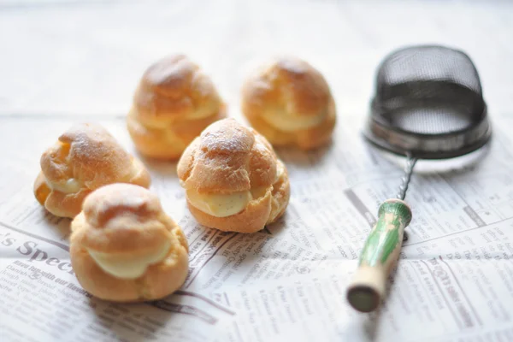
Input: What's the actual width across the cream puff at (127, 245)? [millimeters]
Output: 66mm
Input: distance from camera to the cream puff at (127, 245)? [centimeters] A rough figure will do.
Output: 41cm
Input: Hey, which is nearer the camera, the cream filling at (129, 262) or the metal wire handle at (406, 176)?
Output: the cream filling
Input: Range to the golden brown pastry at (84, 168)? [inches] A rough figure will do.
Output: 19in
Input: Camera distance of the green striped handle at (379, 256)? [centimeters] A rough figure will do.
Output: 42cm
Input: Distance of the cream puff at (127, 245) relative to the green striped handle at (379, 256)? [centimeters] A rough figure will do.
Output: 13cm
